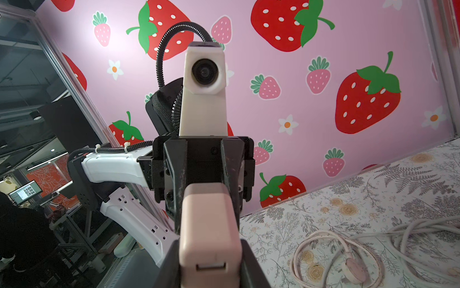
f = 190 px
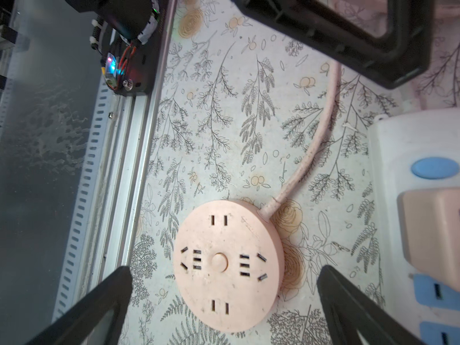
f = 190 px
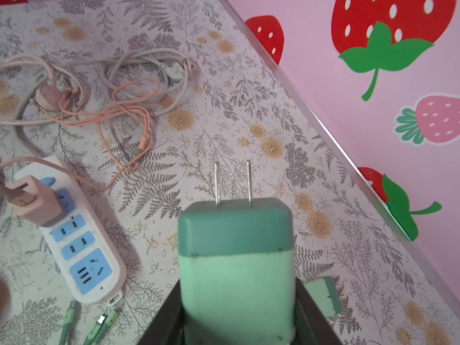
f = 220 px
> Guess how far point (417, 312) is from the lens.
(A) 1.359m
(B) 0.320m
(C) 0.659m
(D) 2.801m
(B) 0.320m
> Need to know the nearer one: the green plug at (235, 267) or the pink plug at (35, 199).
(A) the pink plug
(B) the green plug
(B) the green plug
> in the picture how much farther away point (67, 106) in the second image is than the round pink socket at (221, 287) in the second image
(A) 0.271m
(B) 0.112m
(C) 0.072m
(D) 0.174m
(D) 0.174m
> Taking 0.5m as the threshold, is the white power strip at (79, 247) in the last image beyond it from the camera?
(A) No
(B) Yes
(A) No
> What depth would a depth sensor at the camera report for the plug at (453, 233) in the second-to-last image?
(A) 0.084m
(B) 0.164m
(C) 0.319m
(A) 0.084m
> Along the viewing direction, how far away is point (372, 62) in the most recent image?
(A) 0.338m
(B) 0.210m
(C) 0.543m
(A) 0.338m
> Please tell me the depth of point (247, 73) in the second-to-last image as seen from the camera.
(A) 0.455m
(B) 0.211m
(B) 0.211m
